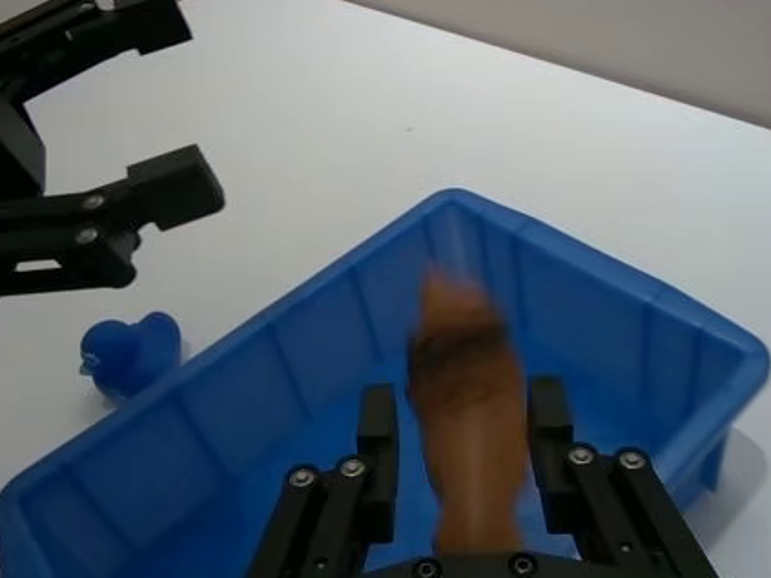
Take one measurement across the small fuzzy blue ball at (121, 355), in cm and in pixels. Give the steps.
Physical size ≈ 4.9 cm
Edge pixels: (90, 376), (173, 321)
Apparent size = √((173 - 90)² + (376 - 321)²) = 100 px
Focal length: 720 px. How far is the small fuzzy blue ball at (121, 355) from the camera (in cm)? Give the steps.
Distance = focal length · physical size / apparent size = 720 · 4.9 / 100 = 35.3 cm
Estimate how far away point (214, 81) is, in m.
0.676
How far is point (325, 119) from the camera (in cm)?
58.9
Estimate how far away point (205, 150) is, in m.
0.578
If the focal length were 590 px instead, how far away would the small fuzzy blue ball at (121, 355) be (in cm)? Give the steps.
Distance = focal length · physical size / apparent size = 590 · 4.9 / 100 = 28.9 cm
